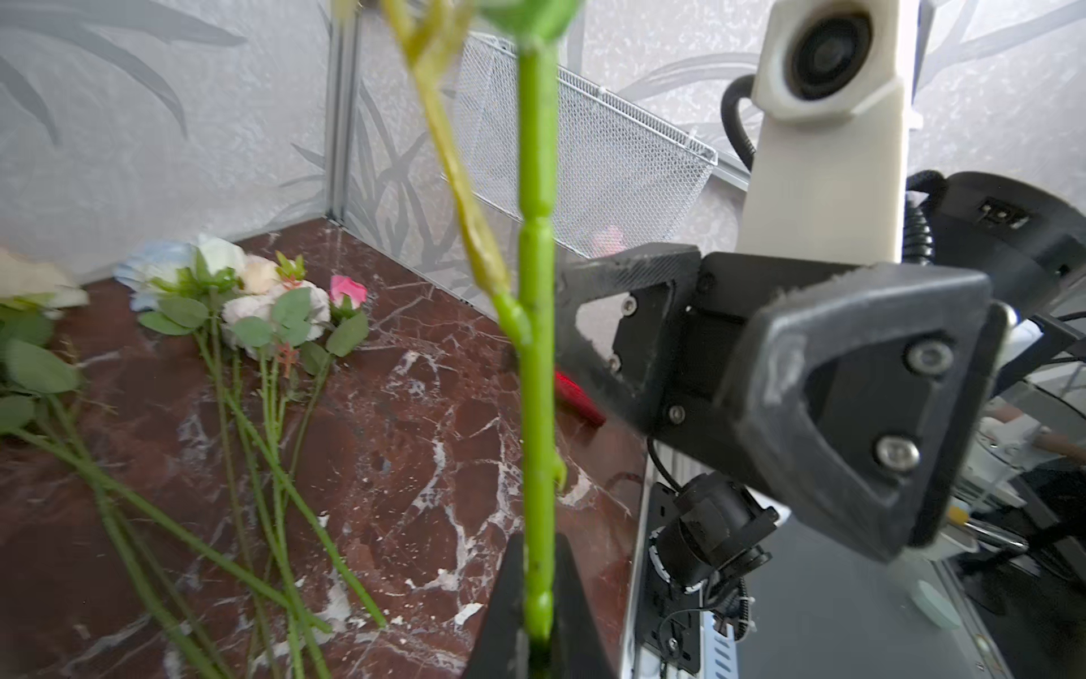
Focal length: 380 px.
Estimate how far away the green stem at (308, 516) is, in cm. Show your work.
Real size ≈ 25.7 cm
Opposite edges: (230, 401), (383, 627)
Size in the image = √((383 - 230)² + (627 - 401)²) = 273 px
Distance from the camera = focal length · real size / size in the image = 380 · 25.7 / 273 = 35.8 cm
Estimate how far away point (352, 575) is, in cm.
34.0
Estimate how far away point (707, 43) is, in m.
0.495
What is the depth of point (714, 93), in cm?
51.4
